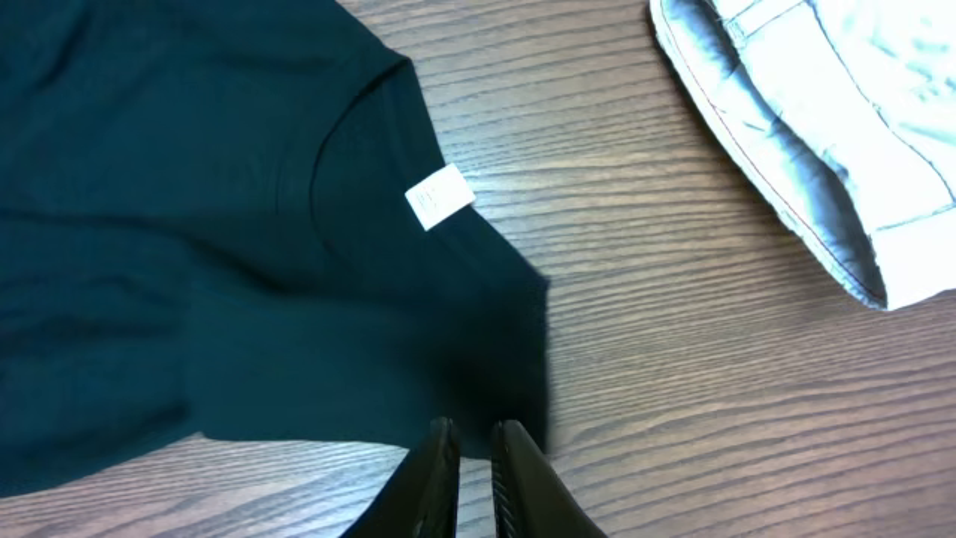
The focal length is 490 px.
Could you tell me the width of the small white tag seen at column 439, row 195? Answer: It's about 3.5 centimetres across.
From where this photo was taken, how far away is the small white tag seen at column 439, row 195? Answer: Depth: 29.8 centimetres.
